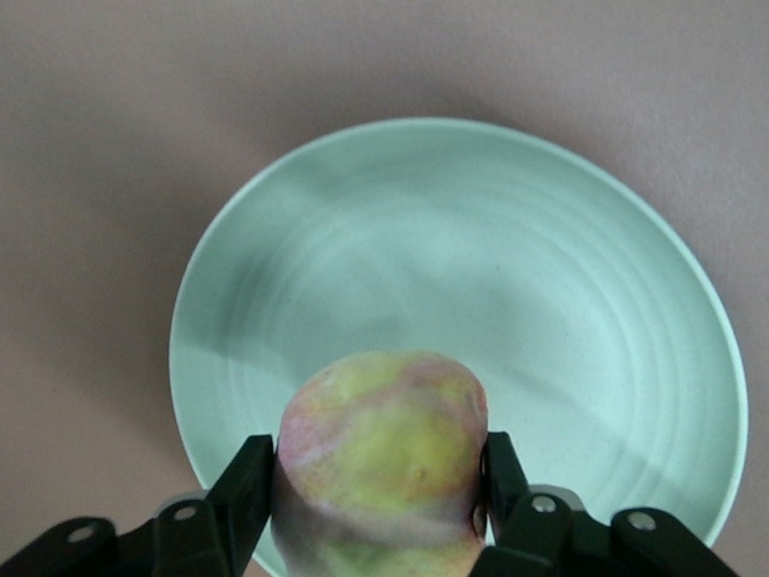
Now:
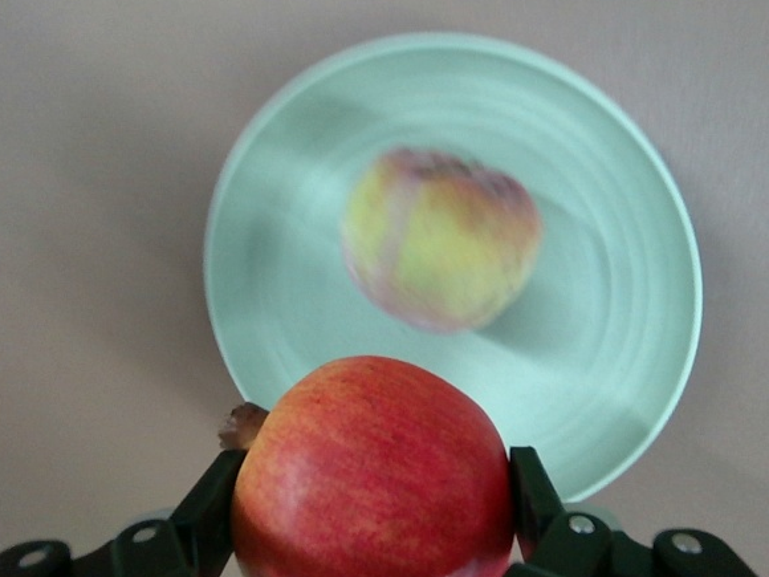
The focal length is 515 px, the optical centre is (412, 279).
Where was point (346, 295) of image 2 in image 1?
hidden
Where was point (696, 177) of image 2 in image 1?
[743, 298]
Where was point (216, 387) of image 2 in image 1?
[174, 467]
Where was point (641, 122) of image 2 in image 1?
[685, 231]
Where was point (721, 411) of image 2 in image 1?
[747, 554]
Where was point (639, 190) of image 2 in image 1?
[679, 310]
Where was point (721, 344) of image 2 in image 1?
[754, 481]
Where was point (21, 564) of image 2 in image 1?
on the gripper
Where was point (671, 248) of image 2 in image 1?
[710, 378]
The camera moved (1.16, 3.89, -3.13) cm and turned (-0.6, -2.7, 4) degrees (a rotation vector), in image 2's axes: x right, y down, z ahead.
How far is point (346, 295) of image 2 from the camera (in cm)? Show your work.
Match in image 1: hidden, so can't triangulate
Estimated depth ≈ 26.2 cm
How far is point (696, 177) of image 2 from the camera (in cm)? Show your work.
Match in image 1: (743, 298)
Lens distortion: small
With the camera's turn undone = (743, 298) rotated by (0.6, 2.7, -4) degrees = (779, 268)
Disparity in y = 268 − 177 = 91 px
Pixels from centre = 268 − 279 = -11 px
Depth = (focal length × move down − pixels from centre × move ahead) / disparity = (515 × 3.89 − (-11) × (-3.13)) / 91 = (2003.35 − 34.43) / 91 = 1968.92 / 91 = 21.6 cm
